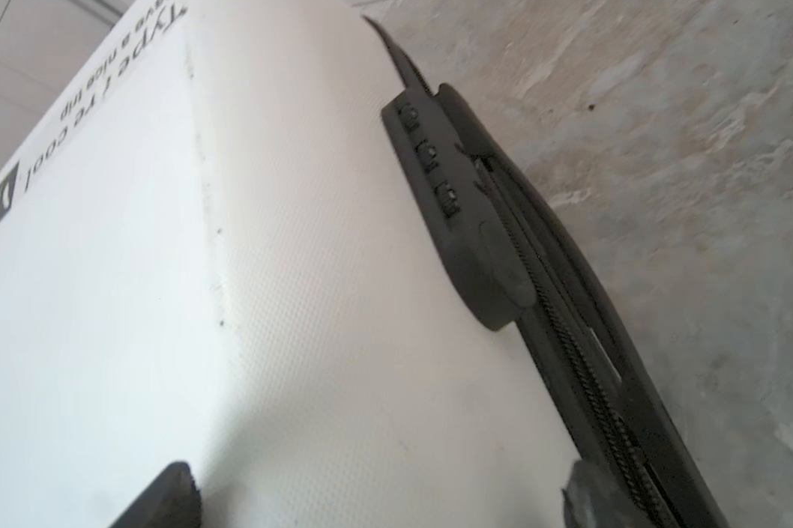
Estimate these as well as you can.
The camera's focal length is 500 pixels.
Q1. Does the luggage seen at (49, 383) appear to the left or to the right of the black combination lock seen at (441, 187) in the frame?
A1. left

Q2. Is a 8.5 cm forward movement of the gripper going to undershoot the black combination lock seen at (441, 187) with the fingertips?
A2. nope

Q3. which way does the black combination lock seen at (441, 187) move in the image to get to the luggage seen at (49, 383), up or down?
A3. down

